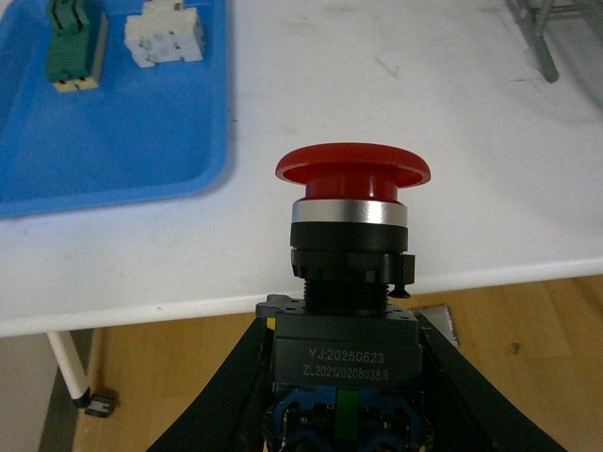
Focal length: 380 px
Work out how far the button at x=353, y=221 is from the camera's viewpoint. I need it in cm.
7.9 cm
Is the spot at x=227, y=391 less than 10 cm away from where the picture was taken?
Yes
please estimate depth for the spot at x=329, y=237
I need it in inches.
3.2 in
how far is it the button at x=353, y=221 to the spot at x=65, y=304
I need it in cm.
31.6 cm
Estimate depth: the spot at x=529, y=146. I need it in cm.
35.7 cm
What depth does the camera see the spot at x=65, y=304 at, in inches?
12.2 in
